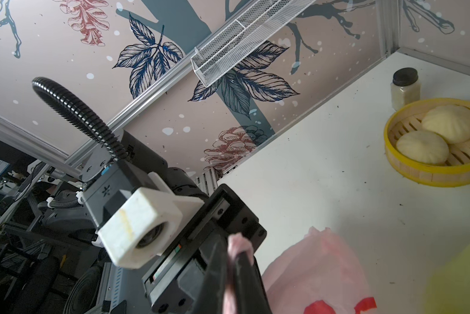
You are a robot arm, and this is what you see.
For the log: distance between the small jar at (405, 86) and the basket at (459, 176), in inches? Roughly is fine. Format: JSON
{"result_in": 8}

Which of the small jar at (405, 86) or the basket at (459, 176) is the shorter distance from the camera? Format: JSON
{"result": "basket"}

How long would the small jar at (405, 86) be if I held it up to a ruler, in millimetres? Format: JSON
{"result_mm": 77}

